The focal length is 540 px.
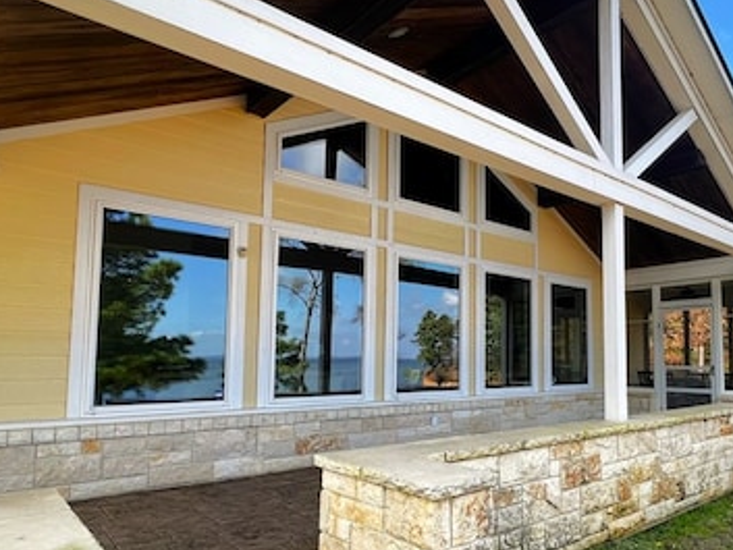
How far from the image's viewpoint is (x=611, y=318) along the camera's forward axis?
4.32 meters

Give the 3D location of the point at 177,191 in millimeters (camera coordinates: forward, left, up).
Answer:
(5334, 1630, 714)

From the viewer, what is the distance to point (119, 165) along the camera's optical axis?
5148 millimetres

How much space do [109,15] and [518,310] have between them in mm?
6416

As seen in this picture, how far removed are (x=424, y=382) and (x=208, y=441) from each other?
8.60ft

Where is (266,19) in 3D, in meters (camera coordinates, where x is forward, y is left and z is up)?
(2.80, 0.43, 1.19)

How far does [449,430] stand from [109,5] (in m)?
5.49

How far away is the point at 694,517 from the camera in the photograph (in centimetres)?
435

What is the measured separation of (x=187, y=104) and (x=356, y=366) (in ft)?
9.95

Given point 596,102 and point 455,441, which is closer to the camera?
point 455,441

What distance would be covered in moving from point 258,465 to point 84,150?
3.11 meters

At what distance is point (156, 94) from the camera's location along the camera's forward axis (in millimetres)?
5031

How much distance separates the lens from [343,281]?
618 centimetres

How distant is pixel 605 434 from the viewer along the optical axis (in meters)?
3.78

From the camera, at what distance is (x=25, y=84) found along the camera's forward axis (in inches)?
164

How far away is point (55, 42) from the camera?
361cm

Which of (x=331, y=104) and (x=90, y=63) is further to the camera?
(x=90, y=63)

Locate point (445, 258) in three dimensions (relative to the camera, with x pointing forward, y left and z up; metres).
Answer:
(7.06, -1.08, 0.19)

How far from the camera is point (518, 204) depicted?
8.04 metres

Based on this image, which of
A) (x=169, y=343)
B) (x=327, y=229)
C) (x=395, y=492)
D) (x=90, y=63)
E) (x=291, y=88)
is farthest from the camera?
(x=327, y=229)

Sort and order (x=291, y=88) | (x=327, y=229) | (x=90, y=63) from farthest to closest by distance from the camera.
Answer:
(x=327, y=229) → (x=90, y=63) → (x=291, y=88)

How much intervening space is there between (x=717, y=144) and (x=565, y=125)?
10.4ft

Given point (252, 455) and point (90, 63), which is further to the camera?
point (252, 455)
